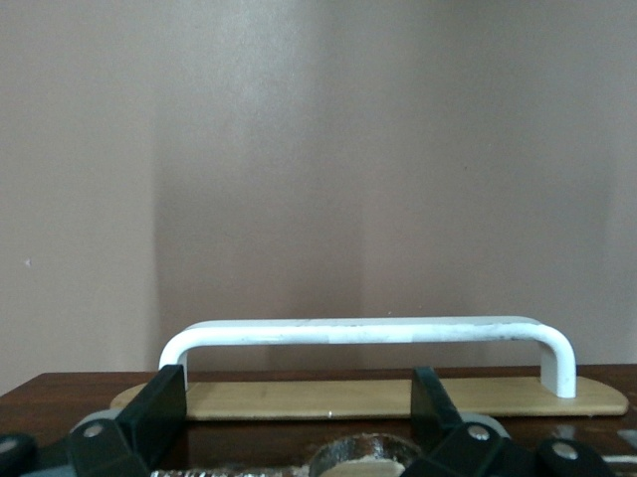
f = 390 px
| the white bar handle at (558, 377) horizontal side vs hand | Right |
